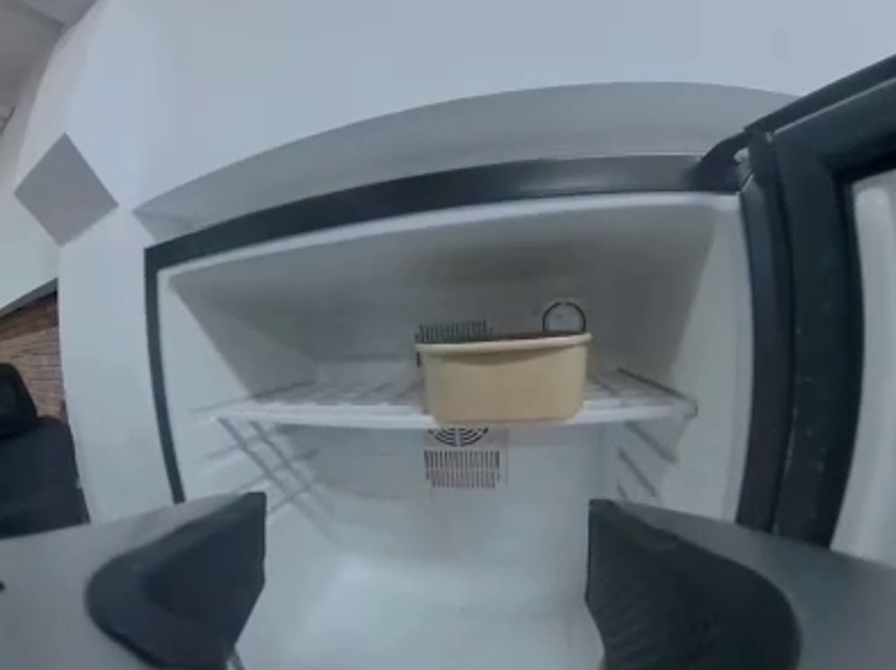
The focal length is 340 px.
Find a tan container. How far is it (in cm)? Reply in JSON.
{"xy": [504, 377], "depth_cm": 18.5}
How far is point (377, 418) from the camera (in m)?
0.224
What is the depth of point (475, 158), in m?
0.579
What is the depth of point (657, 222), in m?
0.155
